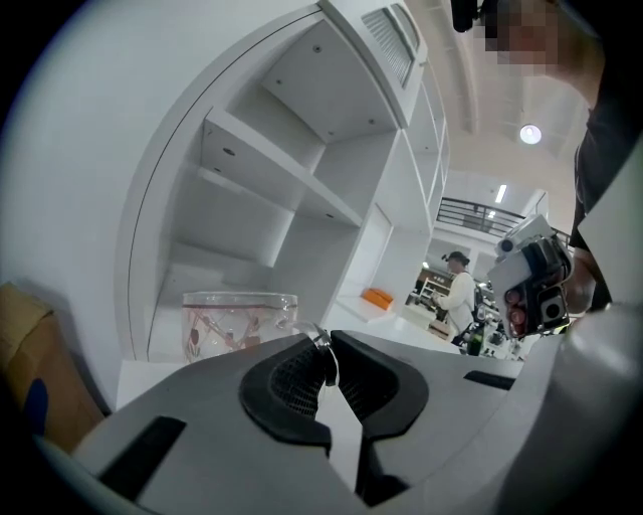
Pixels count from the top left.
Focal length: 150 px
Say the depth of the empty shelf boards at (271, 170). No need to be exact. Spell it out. sixteen centimetres
